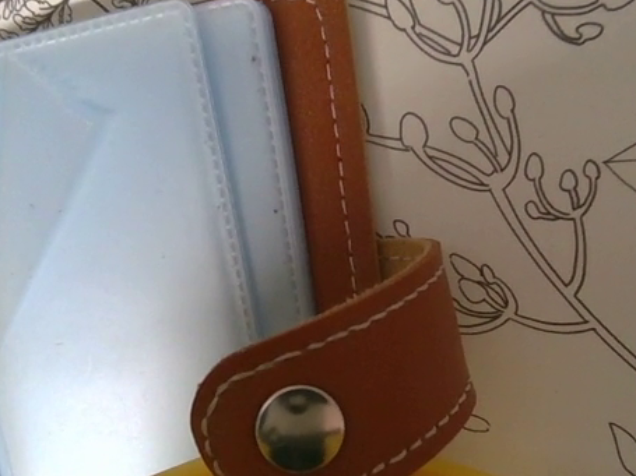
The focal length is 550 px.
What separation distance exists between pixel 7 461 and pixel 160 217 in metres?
0.061

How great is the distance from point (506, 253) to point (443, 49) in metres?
0.032

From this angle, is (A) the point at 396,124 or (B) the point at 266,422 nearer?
(B) the point at 266,422

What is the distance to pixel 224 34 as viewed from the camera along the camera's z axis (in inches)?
3.15

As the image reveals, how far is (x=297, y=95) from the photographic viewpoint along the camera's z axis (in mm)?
82

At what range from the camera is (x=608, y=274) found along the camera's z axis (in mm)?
82

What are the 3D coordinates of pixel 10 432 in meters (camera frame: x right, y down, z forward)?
(-0.058, 0.037, 0.099)

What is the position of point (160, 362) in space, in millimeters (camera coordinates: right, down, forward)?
(-26, 21, 89)

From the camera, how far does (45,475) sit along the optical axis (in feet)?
0.323

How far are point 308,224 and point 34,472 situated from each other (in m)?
0.072

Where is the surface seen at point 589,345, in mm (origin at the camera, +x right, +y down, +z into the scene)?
(42, 16, 84)

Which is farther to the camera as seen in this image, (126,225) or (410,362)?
(126,225)

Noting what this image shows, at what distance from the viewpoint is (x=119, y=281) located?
89mm

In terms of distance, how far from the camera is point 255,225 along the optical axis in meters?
0.084

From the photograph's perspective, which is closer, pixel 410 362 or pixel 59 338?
pixel 410 362

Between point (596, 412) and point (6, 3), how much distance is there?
0.123 meters

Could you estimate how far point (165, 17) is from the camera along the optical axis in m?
0.080

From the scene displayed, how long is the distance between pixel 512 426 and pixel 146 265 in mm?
65

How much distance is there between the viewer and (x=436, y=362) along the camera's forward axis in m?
0.068

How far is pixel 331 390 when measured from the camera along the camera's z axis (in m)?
0.060

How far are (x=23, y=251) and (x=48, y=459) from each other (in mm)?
39
